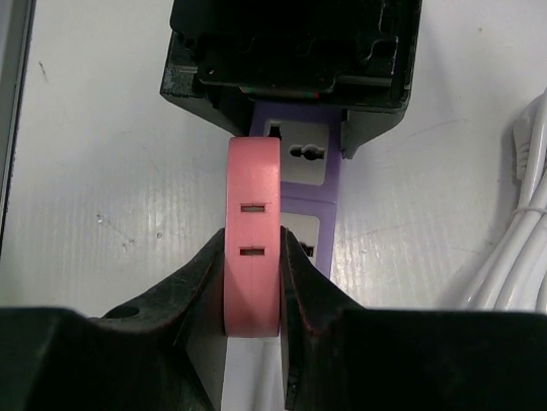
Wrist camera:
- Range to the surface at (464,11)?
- 26.0 centimeters
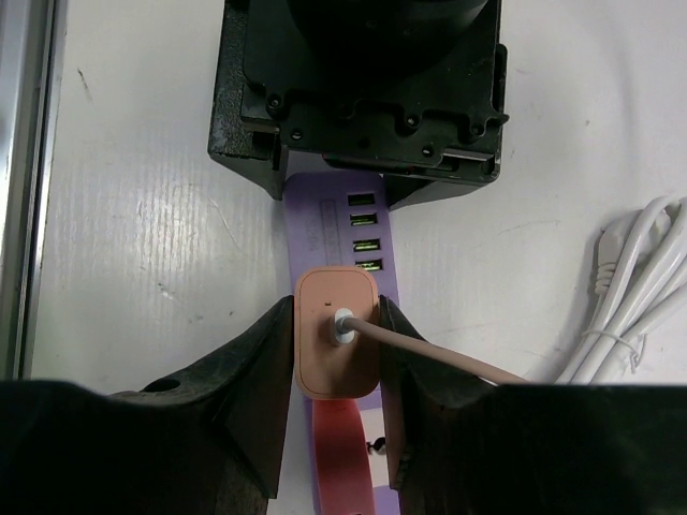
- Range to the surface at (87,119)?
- 21.0 centimeters
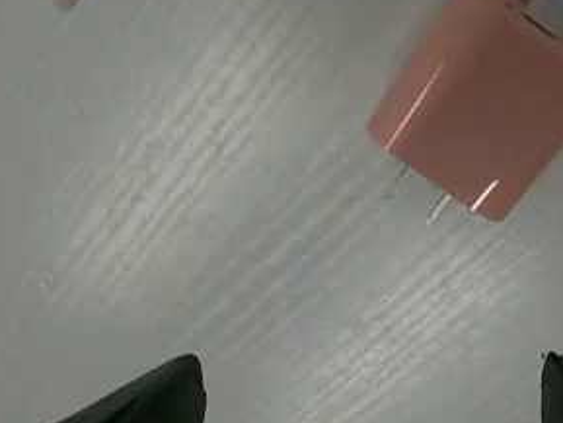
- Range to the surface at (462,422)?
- 23.7 centimeters
